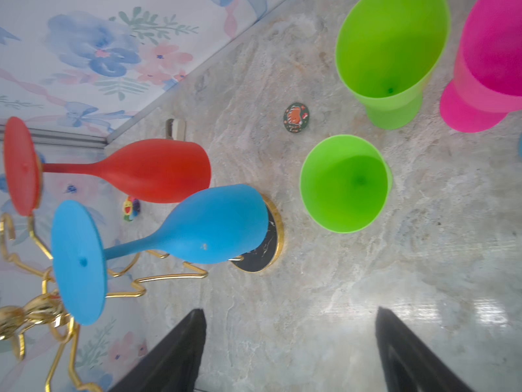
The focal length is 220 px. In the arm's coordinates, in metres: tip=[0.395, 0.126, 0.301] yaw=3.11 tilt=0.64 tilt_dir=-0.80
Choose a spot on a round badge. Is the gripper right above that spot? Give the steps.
Round badge: pixel (297, 117)
Spot straight below the gripper: (372, 222)
Gap right in the picture ≈ -0.126 m
Gap up in the picture ≈ 0.168 m
Picture right, in the arm's axes = (cos(yaw), sin(yaw)) = (cos(3.11), sin(3.11)) = (-1.000, 0.032)
Picture up, in the arm's axes = (-sin(yaw), cos(yaw)) = (-0.032, -1.000)
Move = gap right × picture right + gap up × picture up = -0.126 × (-1.000, 0.032) + 0.168 × (-0.032, -1.000) = (0.121, -0.172) m
New position = tip + move = (0.395, 0.126) + (0.121, -0.172) = (0.516, -0.046) m
Distance to move = √(0.121² + (-0.172)²) = 0.210 m
Lined up (within 0.02 m)? 0.210 ≥ 0.02, so no
